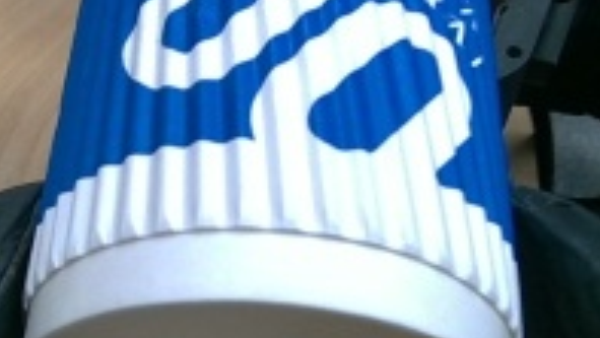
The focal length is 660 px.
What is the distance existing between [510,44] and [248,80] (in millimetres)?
91

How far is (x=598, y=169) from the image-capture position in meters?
1.555

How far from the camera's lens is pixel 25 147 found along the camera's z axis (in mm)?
297

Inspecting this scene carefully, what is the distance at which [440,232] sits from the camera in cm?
6.7

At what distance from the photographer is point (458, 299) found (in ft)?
0.219

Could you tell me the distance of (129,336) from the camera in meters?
0.064

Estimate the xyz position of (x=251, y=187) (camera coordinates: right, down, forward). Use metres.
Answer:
(-0.005, 0.002, 0.063)

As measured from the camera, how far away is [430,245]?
0.066m

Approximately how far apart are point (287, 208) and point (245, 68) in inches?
0.64

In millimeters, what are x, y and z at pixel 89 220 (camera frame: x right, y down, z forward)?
(-22, 5, 66)

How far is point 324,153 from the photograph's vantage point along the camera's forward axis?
0.216 feet

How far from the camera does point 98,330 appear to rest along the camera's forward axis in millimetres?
63

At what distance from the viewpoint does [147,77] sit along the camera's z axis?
0.071 m

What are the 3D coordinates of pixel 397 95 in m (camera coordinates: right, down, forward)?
(0.010, -0.007, 0.071)

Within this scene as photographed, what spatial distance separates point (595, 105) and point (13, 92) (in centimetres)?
28.0
